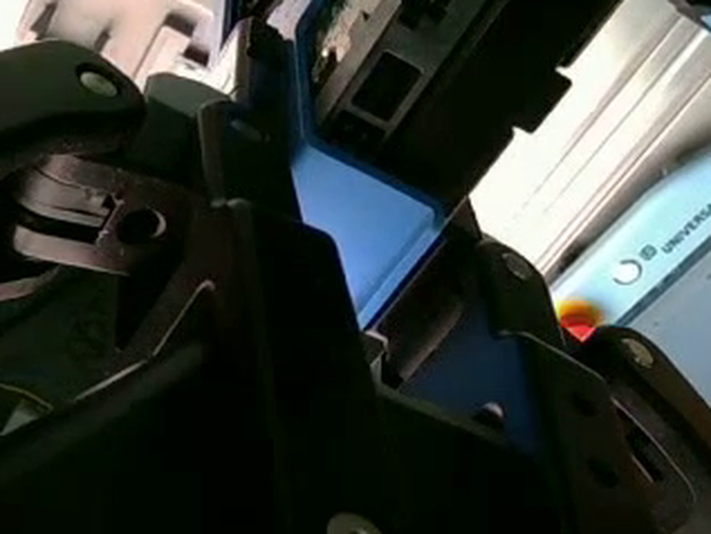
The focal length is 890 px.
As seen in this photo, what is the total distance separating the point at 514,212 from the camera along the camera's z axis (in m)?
0.572

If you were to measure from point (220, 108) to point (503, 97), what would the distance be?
0.139 feet

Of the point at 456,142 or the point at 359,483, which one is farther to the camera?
the point at 456,142

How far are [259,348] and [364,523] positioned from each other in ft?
0.059

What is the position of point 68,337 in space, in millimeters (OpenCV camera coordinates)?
(-517, 127, 1575)

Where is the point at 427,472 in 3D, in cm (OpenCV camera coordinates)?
(0.7, 2.0, 8.8)

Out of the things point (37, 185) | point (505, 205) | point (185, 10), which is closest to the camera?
point (37, 185)

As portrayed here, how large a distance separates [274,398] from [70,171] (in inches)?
1.73

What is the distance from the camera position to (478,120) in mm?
134

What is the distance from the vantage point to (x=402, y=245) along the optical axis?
0.137m

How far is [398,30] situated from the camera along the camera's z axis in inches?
5.02

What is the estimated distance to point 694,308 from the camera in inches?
23.08

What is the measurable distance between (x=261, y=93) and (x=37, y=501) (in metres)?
0.085

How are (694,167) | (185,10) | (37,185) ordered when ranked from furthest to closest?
(694,167), (185,10), (37,185)

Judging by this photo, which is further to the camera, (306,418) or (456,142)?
(456,142)

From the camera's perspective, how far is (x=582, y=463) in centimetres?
9.5

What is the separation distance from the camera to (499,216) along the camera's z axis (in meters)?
0.573

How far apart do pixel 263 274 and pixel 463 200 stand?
2.33 inches

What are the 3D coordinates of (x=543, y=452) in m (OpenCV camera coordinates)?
(0.019, 0.019, 0.096)

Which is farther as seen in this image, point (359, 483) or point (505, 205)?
point (505, 205)

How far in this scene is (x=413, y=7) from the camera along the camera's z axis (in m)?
0.127

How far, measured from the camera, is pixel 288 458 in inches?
2.86

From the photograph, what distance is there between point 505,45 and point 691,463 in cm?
6.0
